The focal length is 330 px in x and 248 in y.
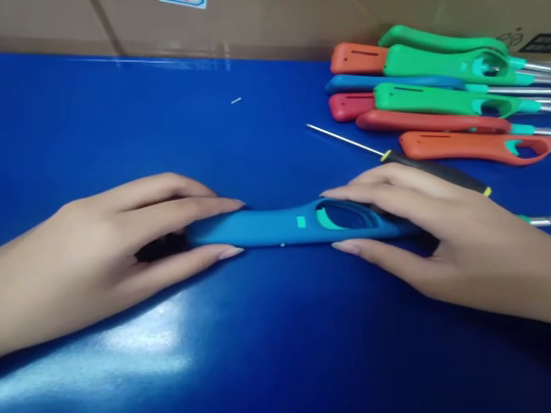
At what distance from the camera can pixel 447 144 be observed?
263 millimetres

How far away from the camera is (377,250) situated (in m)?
0.208

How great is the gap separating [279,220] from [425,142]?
150 millimetres

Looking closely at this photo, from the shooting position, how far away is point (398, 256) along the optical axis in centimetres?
20.0

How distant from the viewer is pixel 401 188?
196 mm

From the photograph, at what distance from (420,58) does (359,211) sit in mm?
198

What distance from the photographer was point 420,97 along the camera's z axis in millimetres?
263

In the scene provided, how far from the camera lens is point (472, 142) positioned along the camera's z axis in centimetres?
26.8

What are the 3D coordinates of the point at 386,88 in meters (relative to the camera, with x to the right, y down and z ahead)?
(0.092, -0.130, 0.260)

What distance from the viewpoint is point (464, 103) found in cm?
27.2

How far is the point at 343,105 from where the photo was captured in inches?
10.92

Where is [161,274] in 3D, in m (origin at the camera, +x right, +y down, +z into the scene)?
(-0.061, 0.048, 0.183)

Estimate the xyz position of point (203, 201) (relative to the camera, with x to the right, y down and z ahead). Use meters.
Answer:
(-0.041, -0.005, 0.190)

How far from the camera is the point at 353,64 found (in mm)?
285
